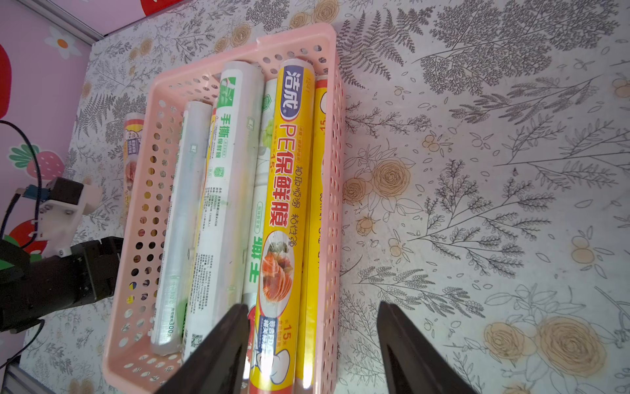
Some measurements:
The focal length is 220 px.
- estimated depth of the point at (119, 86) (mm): 491
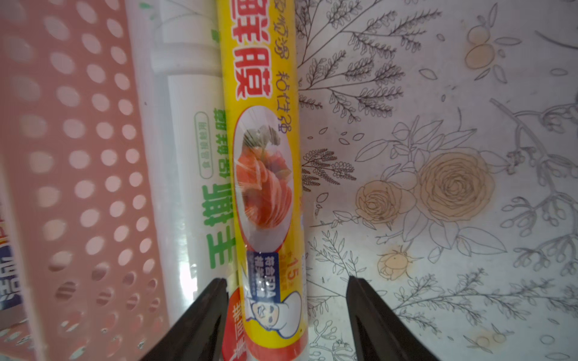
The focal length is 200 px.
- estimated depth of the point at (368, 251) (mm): 134
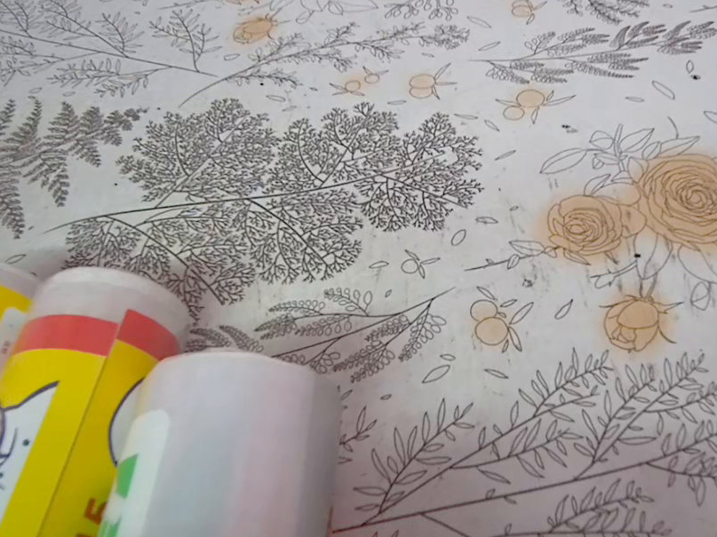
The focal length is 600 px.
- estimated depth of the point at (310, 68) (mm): 286
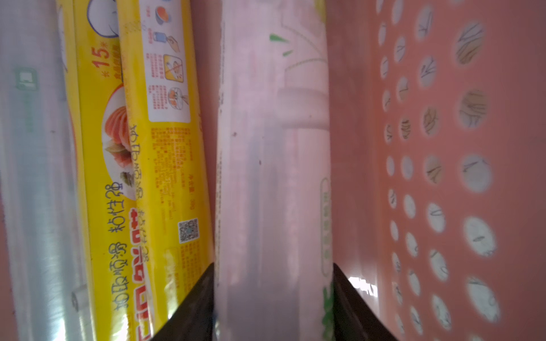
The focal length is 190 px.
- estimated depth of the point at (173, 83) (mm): 109
